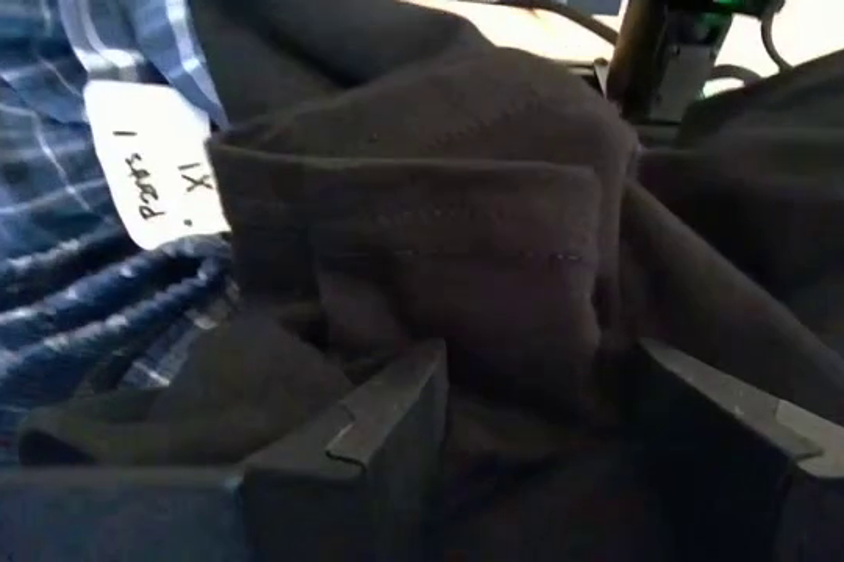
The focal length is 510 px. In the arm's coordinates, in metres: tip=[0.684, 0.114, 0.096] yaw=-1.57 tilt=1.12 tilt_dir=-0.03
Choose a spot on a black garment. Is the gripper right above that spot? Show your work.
Black garment: at (461, 234)
Spot straight below the gripper: (541, 367)
Gap right in the picture ≈ -0.018 m
Gap up in the picture ≈ 0.016 m
Picture right, in the arm's axes = (cos(yaw), sin(yaw)) = (cos(-1.57), sin(-1.57)) = (0.001, -1.000)
Picture up, in the arm's axes = (-sin(yaw), cos(yaw)) = (1.000, 0.001)
Move = gap right · picture right + gap up · picture up = -0.018 · (0.001, -1.000) + 0.016 · (1.000, 0.001) = (0.016, 0.018) m
Goal = tip + move = (0.684, 0.114) + (0.016, 0.018) = (0.700, 0.132) m
Distance to move = √(0.016² + 0.018²) = 0.024 m
Lined up (within 0.02 m)? 0.024 ≥ 0.02, so no
